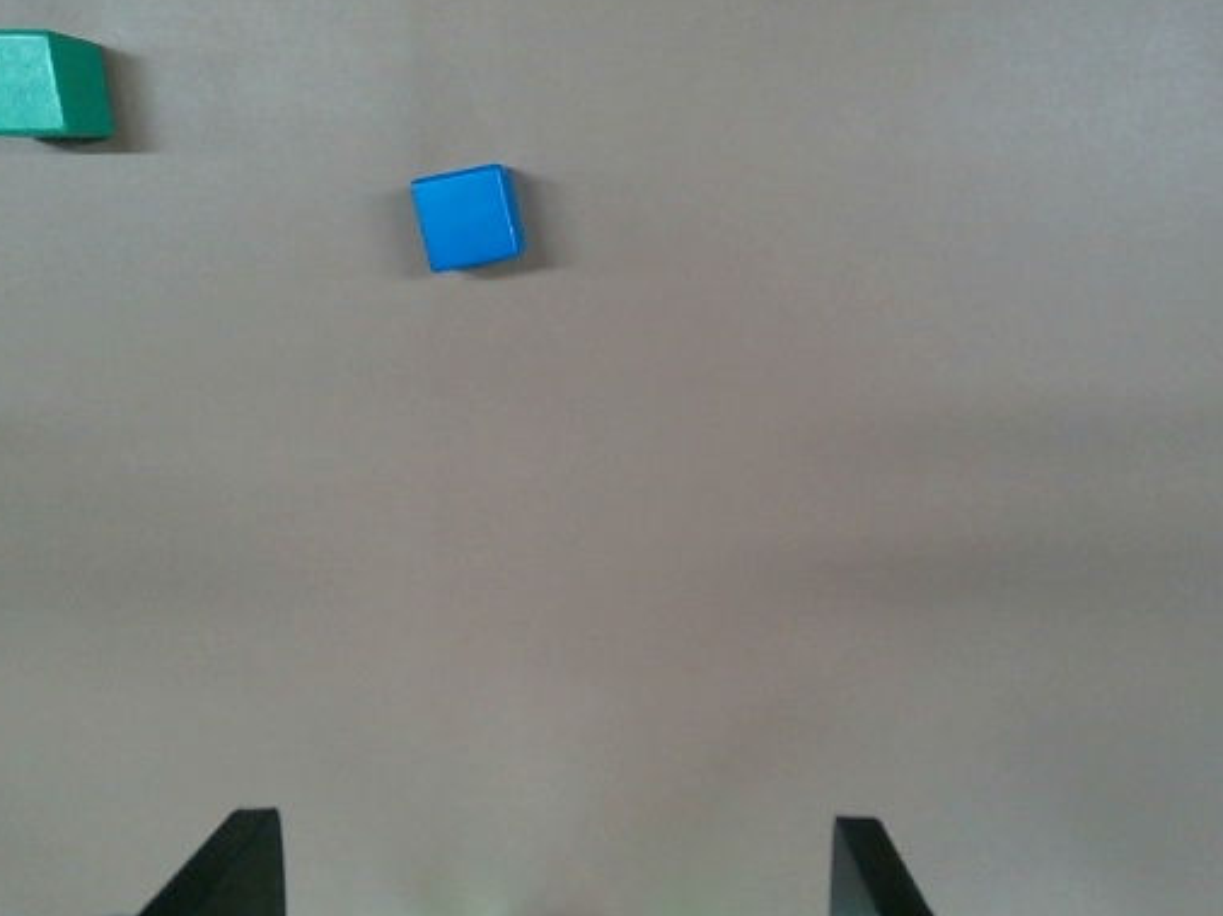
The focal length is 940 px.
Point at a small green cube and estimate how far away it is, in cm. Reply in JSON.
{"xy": [27, 83], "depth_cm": 47.5}
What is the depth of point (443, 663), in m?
0.636
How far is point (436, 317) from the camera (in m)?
0.565
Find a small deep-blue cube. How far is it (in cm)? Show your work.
Position in the image: (467, 218)
Edges: (420, 229), (522, 209)
Size in pixels = sqrt((522 - 420)^2 + (229 - 209)^2) = 104 px
True size: about 5.6 cm
Distance from the camera = focal length * true size / size in pixels = 940 * 5.6 / 104 = 50.6 cm
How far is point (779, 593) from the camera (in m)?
0.624
